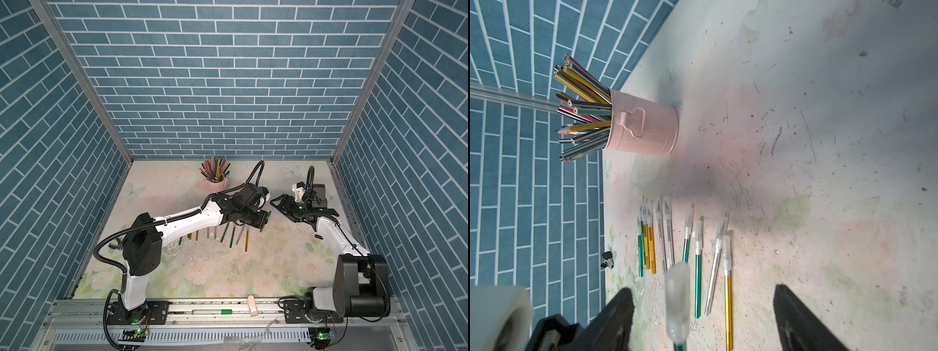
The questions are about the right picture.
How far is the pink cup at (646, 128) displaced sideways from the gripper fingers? left: 8.6 cm
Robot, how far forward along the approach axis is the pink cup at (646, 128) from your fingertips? 26.0 cm
